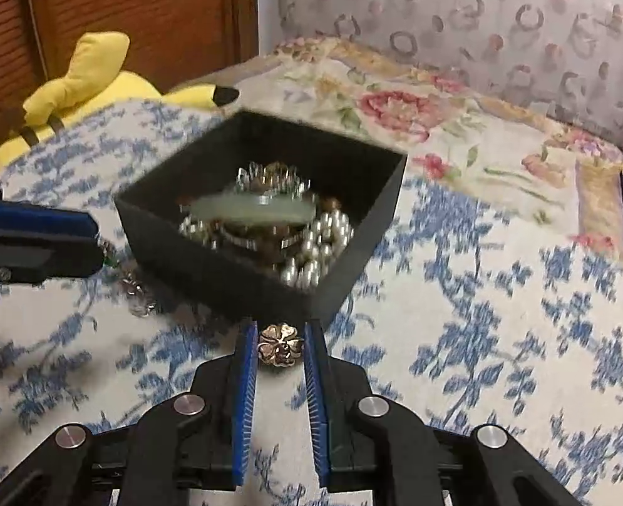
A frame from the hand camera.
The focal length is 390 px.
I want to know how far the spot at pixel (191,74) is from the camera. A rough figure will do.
114 cm
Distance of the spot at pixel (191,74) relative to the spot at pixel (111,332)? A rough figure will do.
117 cm
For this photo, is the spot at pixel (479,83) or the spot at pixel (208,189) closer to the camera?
The spot at pixel (208,189)
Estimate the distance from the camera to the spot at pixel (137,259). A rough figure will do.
23 cm
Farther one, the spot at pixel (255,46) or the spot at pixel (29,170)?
The spot at pixel (255,46)
